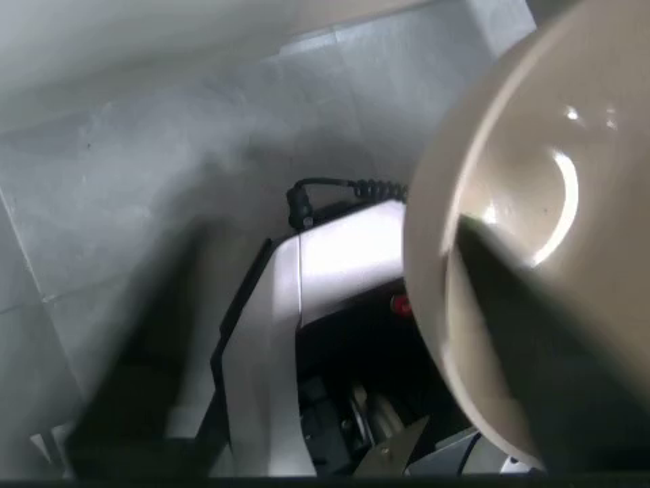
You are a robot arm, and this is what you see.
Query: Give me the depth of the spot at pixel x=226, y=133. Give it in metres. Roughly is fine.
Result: Approx. 0.67 m.
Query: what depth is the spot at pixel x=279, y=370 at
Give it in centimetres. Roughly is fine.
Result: Approx. 47 cm.
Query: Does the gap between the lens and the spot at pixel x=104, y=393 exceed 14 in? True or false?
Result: True.
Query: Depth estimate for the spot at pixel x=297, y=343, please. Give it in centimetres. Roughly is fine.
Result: Approx. 48 cm.
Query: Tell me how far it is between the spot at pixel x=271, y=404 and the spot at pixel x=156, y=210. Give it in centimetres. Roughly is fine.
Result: Approx. 34 cm.
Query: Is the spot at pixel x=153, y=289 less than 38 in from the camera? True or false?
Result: True.
